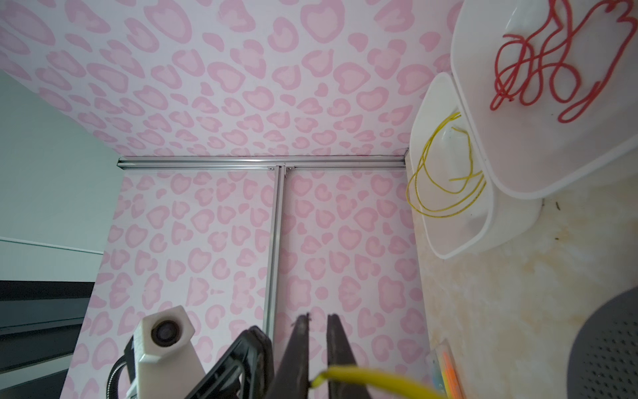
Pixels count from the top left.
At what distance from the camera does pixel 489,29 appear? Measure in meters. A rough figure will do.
I'd say 0.28m.
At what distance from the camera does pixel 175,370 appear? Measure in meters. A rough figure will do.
I'd say 0.16m.
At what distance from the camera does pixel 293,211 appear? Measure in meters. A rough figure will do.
I'd say 0.71m.
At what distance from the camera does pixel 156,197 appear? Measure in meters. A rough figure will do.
I'd say 0.75m.
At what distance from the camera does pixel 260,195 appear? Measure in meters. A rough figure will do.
I'd say 0.73m.
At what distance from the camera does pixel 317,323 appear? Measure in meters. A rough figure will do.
I'd say 0.61m.
